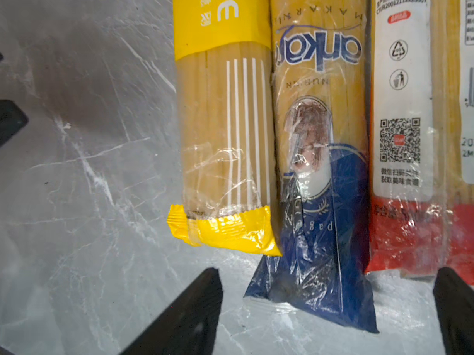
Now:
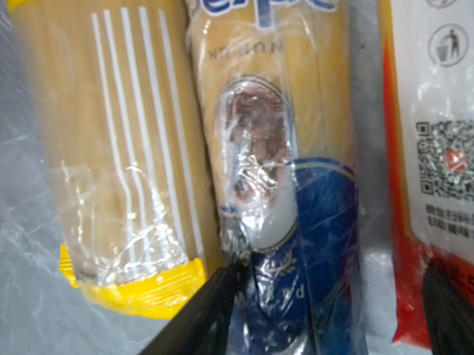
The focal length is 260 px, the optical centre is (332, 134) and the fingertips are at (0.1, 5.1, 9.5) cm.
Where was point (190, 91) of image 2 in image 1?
[270, 106]
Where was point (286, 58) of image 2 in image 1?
[330, 87]
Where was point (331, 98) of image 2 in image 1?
[353, 112]
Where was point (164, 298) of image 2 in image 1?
[244, 230]
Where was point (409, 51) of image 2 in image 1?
[381, 81]
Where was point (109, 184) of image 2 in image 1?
[221, 155]
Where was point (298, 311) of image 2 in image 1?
[328, 238]
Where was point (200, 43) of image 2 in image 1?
[281, 79]
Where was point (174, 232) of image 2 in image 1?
[256, 185]
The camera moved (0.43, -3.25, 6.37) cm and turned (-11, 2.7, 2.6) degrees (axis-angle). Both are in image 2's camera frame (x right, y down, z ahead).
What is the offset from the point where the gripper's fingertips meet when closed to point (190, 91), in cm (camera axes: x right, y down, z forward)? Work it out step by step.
In image 1: (270, 106)
Lens distortion: small
With the camera's turn undone = (270, 106) rotated by (11, -2.7, -2.6) degrees = (252, 56)
Shift in x = 252 - 190 = 62 px
Pixels from centre = 252 - 332 = -80 px
Depth = (focal length * move right - pixels from centre * move ahead) / shift = (260 * 0.43 - (-80) * 6.37) / 62 = (111.8 - (-509.6)) / 62 = 621.4 / 62 = 10.0 cm
Right of the camera = (x - centre x) * depth / focal length = (190 - 332) * 10.0 / 260 = -5.5 cm
Down from the camera = (y - centre y) * depth / focal length = (91 - 134) * 10.0 / 260 = -1.7 cm
Offset = (right, down, depth) - fingertips = (-5.5, -1.7, 10.0) - (0.1, 5.1, 9.5) = (-5.6, -6.8, 0.5) cm
Would closing now pinch that exact spot? no
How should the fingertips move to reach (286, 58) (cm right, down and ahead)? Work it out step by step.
In image 1: (330, 87)
Lens distortion: small
With the camera's turn undone = (330, 87) rotated by (11, -2.7, -2.6) degrees = (314, 33)
Shift in x = 314 - 286 = 28 px
Pixels from centre = 314 - 332 = -18 px
Depth = (focal length * move right - pixels from centre * move ahead) / shift = (260 * 0.43 - (-18) * 6.37) / 28 = (111.8 - (-114.66)) / 28 = 226.46 / 28 = 8.1 cm
Right of the camera ~ -1.4 cm
Down from the camera ~ -2.2 cm
Offset = (right, down, depth) - fingertips = (-1.4, -2.2, 8.1) - (0.1, 5.1, 9.5) = (-1.5, -7.3, -1.4) cm
Would closing now pinch that exact spot? no
